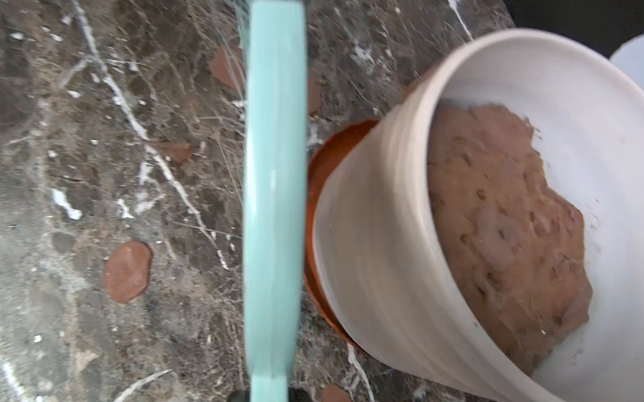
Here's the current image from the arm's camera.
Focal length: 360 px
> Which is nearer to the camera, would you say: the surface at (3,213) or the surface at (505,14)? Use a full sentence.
In this photo, of the surface at (3,213) and the surface at (505,14), the one closer to the camera is the surface at (3,213).
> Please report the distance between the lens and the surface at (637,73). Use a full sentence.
The distance between the lens and the surface at (637,73) is 0.468 m.
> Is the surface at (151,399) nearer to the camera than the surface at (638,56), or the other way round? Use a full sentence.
The surface at (638,56) and the surface at (151,399) differ in depth, and the closer of them is the surface at (151,399).
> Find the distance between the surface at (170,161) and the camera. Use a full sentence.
The surface at (170,161) sits 0.300 m from the camera.
